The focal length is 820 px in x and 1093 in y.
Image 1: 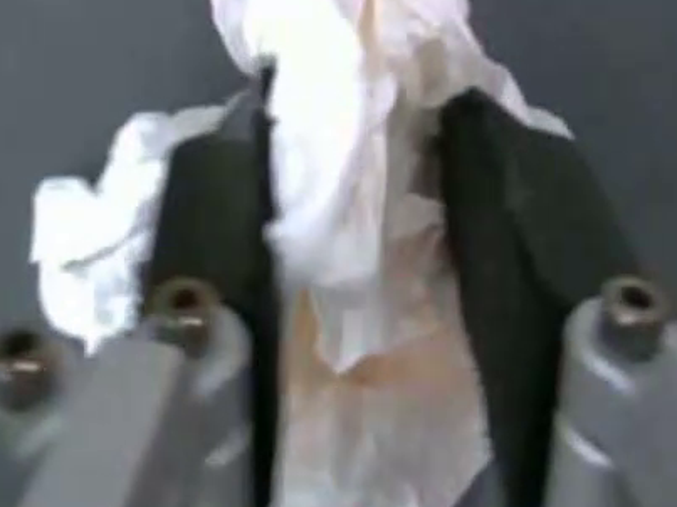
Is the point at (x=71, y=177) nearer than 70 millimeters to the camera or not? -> Nope.
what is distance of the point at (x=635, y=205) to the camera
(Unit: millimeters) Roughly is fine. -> 154
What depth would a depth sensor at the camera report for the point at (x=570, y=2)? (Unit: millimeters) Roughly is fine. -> 158
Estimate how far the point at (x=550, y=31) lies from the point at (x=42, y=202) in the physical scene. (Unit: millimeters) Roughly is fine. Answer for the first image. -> 96
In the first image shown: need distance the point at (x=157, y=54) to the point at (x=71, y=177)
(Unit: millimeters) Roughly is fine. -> 22
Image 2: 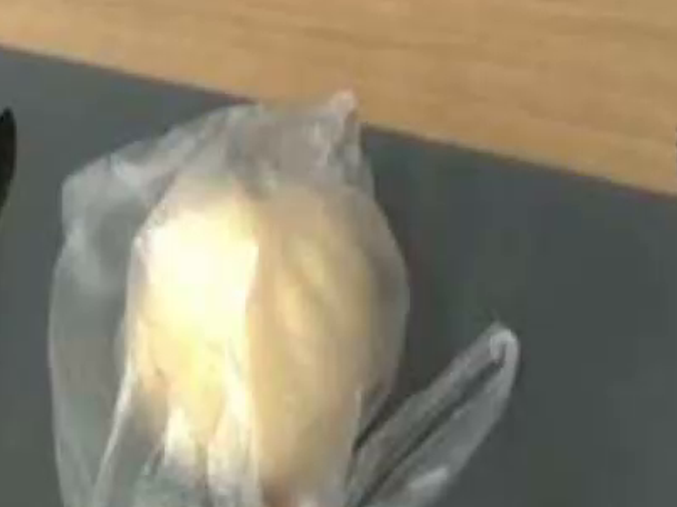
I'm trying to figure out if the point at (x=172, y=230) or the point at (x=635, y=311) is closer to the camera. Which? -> point at (x=172, y=230)
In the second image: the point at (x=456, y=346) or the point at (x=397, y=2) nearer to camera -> point at (x=456, y=346)
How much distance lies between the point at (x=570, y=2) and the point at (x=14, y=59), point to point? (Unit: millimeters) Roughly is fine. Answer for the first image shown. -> 104
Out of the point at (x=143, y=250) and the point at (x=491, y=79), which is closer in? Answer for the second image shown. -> point at (x=143, y=250)
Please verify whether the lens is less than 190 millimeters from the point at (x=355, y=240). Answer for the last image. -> Nope.
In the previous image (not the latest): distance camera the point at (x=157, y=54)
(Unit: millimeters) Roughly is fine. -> 138
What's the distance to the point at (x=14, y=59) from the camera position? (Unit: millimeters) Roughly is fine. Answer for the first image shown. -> 133
